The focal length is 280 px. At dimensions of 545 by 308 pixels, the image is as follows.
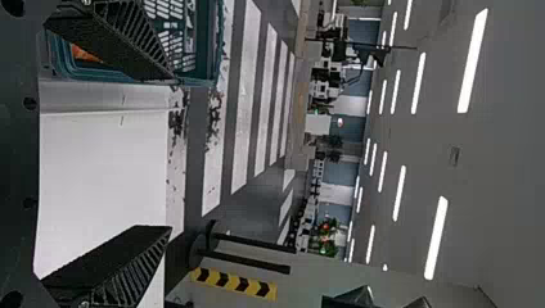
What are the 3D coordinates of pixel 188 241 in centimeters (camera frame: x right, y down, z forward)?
(-73.4, 78.0, 242.2)

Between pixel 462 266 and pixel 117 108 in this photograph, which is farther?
pixel 462 266

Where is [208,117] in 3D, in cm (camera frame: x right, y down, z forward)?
(-56.8, -31.5, 248.5)

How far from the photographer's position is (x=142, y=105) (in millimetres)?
536

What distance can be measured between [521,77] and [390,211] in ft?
15.771

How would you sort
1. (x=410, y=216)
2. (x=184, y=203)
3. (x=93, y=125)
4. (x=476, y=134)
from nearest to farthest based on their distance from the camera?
(x=93, y=125)
(x=184, y=203)
(x=476, y=134)
(x=410, y=216)

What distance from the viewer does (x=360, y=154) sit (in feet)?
46.042

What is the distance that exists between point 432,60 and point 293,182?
516.3cm

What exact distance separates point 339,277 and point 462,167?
2.084 m

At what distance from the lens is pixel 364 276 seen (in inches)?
109.25

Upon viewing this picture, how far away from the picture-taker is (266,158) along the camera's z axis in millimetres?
4836

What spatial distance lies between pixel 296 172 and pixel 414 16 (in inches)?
217.98

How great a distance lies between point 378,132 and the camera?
10.122m

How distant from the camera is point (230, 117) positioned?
118.27 inches

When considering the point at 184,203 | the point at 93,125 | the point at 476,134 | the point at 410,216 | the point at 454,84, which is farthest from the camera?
the point at 410,216

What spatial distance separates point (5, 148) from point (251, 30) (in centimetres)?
346.2

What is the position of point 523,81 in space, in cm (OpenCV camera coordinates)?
(225.3, -64.1, 248.0)

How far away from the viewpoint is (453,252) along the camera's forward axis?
3.321m

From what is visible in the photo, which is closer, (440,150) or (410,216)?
(440,150)

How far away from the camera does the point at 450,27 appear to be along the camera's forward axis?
4464mm

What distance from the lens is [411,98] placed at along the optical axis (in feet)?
20.657

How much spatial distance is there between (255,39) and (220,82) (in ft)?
3.741

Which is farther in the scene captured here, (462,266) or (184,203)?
(462,266)
